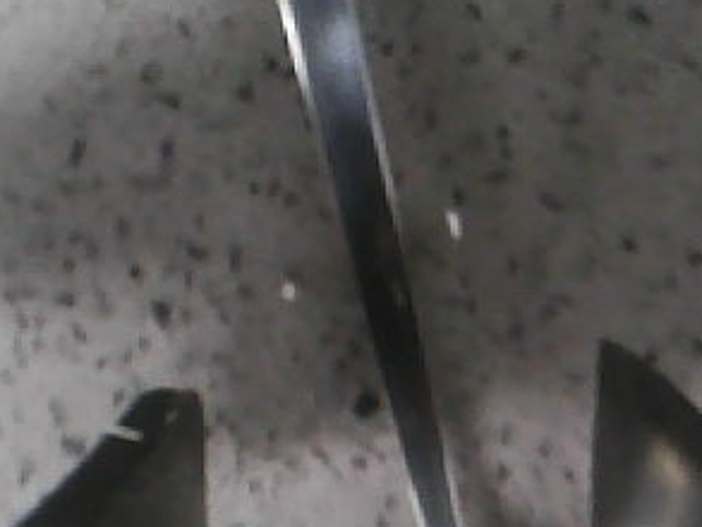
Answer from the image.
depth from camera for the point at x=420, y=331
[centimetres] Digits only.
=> 14.0
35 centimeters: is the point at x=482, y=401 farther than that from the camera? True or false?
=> false
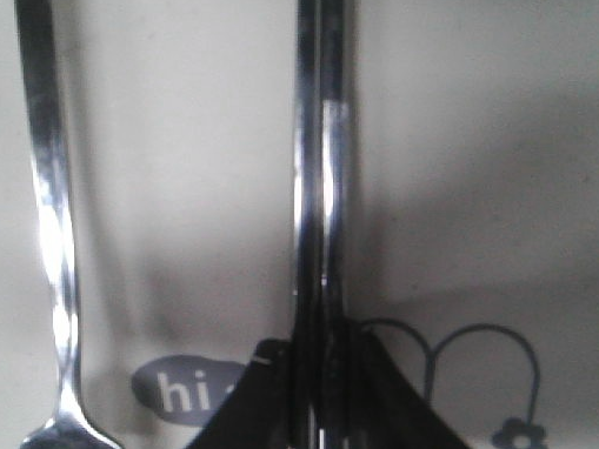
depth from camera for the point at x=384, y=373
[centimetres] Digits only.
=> 9.6
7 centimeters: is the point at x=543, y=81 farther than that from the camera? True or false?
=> true
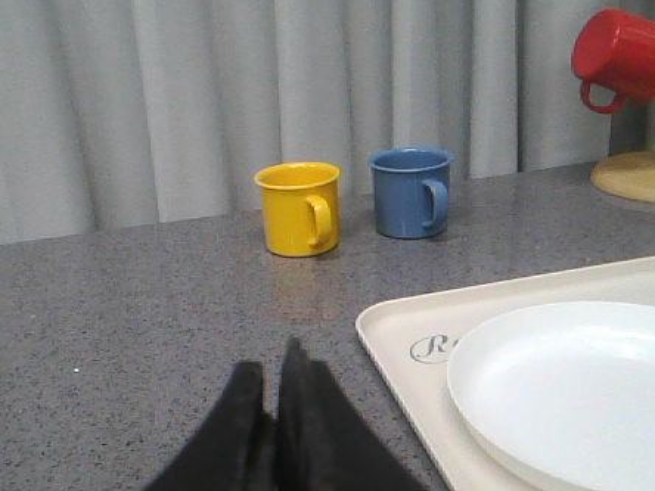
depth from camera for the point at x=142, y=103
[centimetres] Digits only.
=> 72.2
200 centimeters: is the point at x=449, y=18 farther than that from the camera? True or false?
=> false
